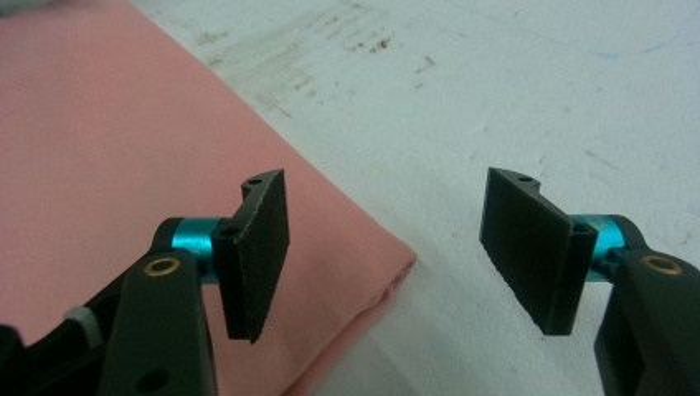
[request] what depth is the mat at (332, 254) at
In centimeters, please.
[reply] 12.1 cm
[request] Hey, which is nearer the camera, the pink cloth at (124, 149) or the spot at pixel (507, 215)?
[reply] the spot at pixel (507, 215)
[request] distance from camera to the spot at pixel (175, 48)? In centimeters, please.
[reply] 22.4 cm
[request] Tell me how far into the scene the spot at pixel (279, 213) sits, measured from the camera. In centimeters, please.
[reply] 9.5 cm
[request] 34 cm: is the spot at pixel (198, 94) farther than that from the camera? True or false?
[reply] false
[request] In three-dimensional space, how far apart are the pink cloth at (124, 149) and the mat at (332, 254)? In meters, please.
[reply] 0.124 m
